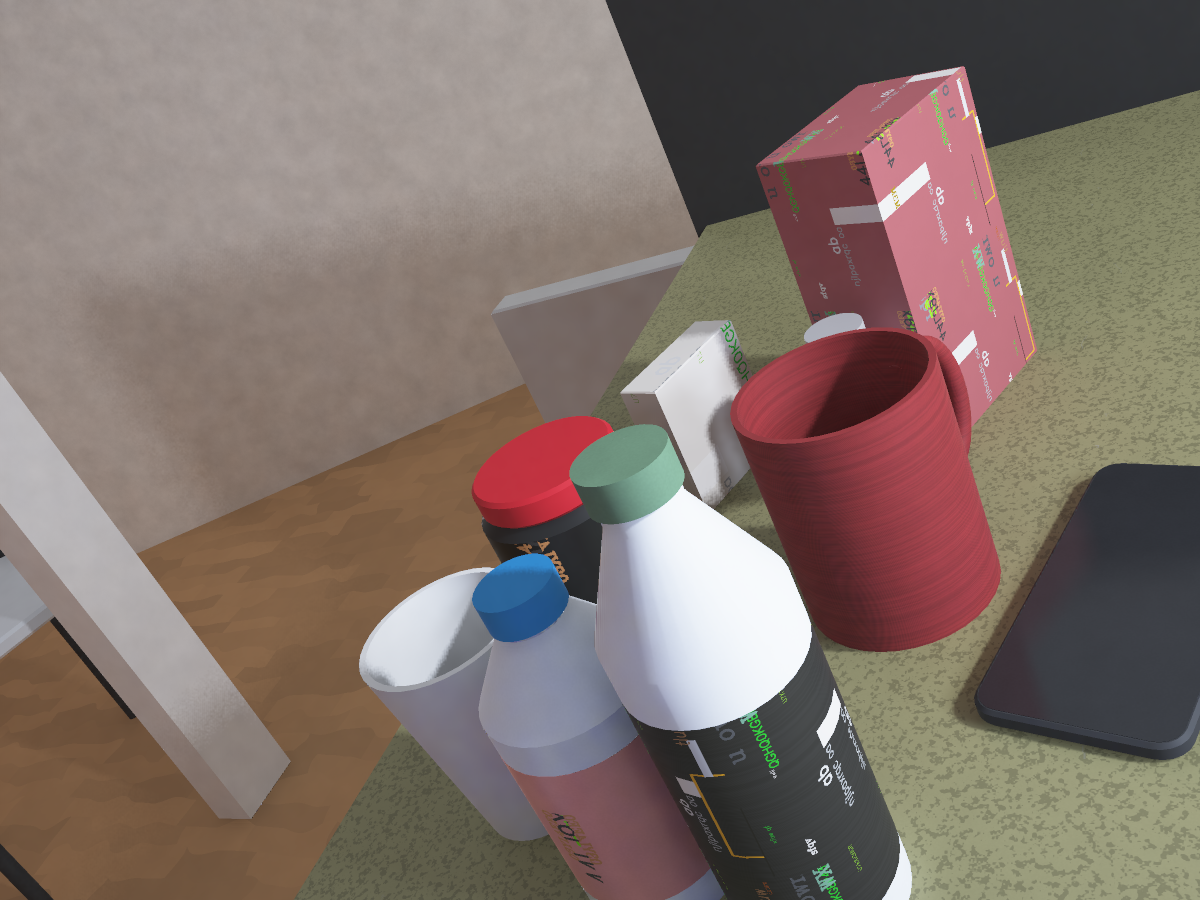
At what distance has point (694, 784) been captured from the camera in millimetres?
335

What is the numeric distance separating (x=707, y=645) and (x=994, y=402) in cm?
36.1

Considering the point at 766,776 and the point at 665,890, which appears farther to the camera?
the point at 665,890

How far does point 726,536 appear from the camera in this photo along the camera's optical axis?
1.046 feet

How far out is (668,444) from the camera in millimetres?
307

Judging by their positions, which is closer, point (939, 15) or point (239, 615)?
point (939, 15)

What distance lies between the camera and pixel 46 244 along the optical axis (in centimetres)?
284.7

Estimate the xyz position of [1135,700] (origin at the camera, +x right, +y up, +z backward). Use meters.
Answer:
(0.191, -0.090, -0.397)

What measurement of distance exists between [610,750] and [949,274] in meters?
0.33

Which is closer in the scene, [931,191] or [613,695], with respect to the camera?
[613,695]

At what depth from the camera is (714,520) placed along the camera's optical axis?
1.049 feet

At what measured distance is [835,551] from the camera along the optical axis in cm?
45.8

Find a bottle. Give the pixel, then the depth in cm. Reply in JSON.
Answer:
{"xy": [731, 687], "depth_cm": 31.2}

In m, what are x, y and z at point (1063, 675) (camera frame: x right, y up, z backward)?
(0.175, -0.085, -0.419)

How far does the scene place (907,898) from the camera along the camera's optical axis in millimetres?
376

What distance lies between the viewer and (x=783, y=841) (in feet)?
1.11

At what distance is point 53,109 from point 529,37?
1174 mm

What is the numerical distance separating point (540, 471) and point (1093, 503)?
249 mm
